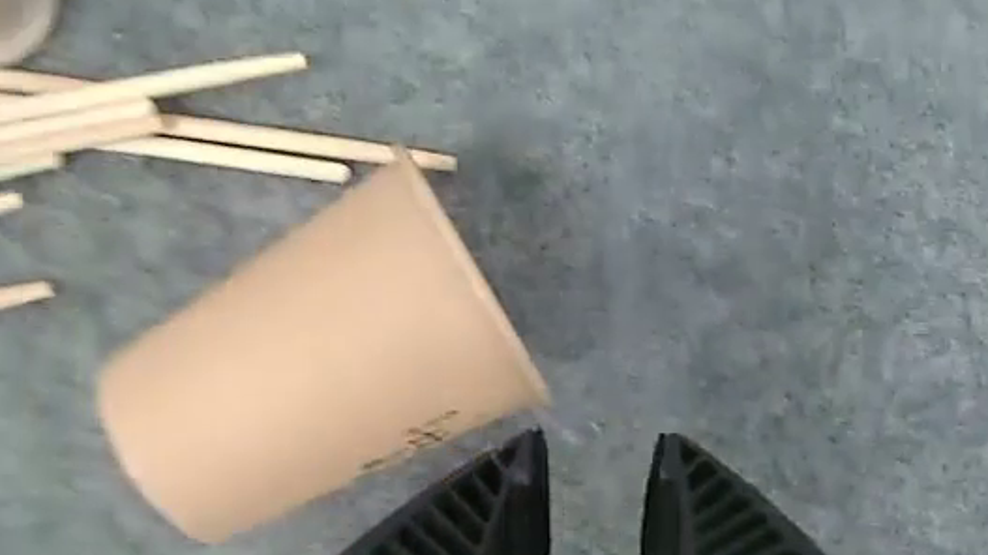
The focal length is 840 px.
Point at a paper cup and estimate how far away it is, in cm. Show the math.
Pixel: (360, 345)
Edge pixels: (134, 479), (481, 274)
Span in pixels = √((481 - 134)² + (479 - 274)²) = 403 px
True span ≈ 8.7 cm
Depth = focal length · true span / span in pixels = 840 · 8.7 / 403 = 18.1 cm
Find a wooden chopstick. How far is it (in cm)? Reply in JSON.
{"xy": [207, 75], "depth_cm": 23.8}
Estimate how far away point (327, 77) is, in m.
0.25
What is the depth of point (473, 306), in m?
0.18
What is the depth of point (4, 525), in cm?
22.0
